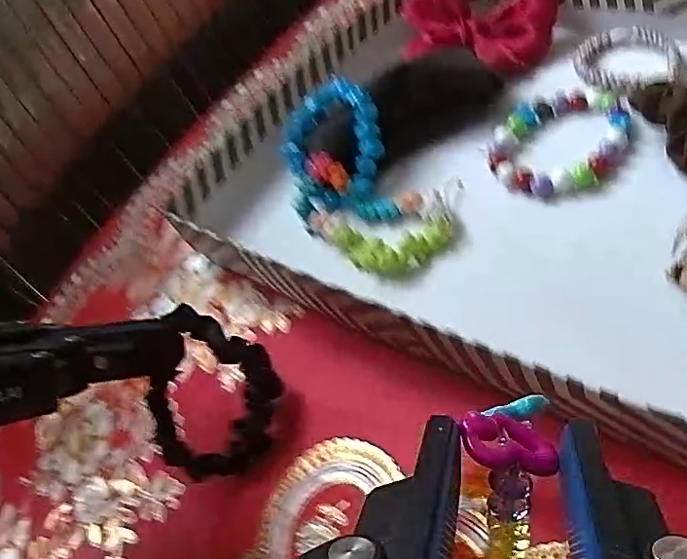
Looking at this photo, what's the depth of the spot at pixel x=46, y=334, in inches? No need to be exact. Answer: Approximately 9 in
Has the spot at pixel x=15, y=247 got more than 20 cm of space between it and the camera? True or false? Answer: True
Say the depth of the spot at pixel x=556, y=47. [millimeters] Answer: Approximately 311 mm
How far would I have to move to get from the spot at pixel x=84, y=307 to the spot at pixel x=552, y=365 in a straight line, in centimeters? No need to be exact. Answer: Approximately 31 cm
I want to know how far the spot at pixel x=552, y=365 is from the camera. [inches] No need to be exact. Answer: Approximately 8 in
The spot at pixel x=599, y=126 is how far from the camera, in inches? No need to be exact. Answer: Approximately 10 in
